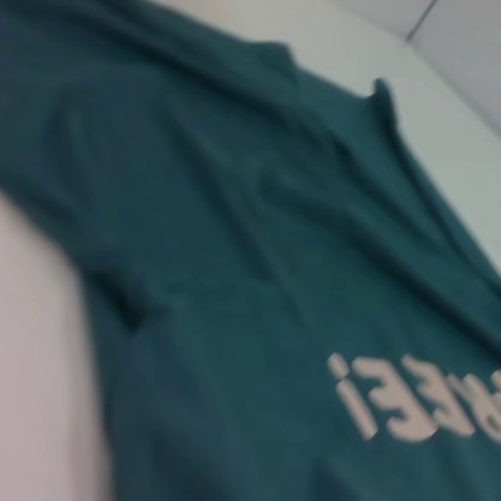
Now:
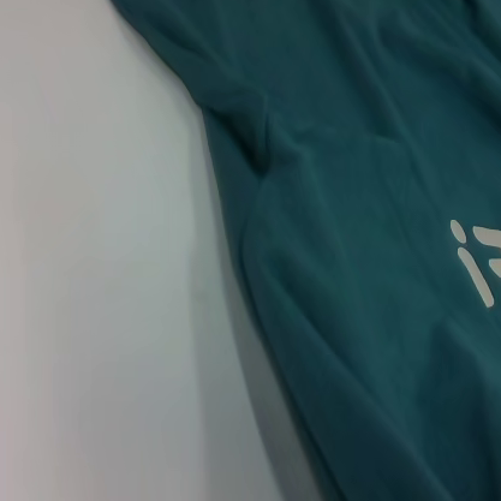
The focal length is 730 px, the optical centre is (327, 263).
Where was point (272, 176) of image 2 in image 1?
[145, 329]
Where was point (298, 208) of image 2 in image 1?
[172, 358]
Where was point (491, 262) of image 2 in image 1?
[373, 392]
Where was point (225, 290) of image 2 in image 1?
[95, 447]
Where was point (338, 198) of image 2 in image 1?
[214, 344]
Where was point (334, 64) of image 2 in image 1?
[213, 217]
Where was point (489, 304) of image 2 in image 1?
[371, 434]
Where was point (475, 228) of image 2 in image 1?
[356, 361]
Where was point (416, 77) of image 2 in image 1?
[294, 224]
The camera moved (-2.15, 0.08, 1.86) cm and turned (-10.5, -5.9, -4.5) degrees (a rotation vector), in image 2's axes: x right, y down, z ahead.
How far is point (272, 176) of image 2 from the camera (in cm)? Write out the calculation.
Match in image 1: (145, 329)
Lens distortion: small
Corrected for the turn = (145, 329) rotated by (10.5, 5.9, 4.5) degrees = (224, 184)
Parallax in x = 224 - 272 = -48 px
Pixels from centre = 224 - 327 = -103 px
Depth = (focal length * move right - pixels from centre * move ahead) / parallax = (730 * (-2.15) - (-103) * 1.86) / (-48) = (-1569.5 - (-191.58)) / (-48) = -1377.92 / (-48) = 28.7 cm
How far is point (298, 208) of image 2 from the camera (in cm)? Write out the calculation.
Match in image 1: (172, 358)
Lens distortion: small
Corrected for the turn = (172, 358) rotated by (10.5, 5.9, 4.5) degrees = (248, 214)
Parallax in x = 248 - 298 = -50 px
Pixels from centre = 248 - 327 = -79 px
Depth = (focal length * move right - pixels from centre * move ahead) / parallax = (730 * (-2.15) - (-79) * 1.86) / (-50) = (-1569.5 - (-146.94)) / (-50) = -1422.56 / (-50) = 28.5 cm
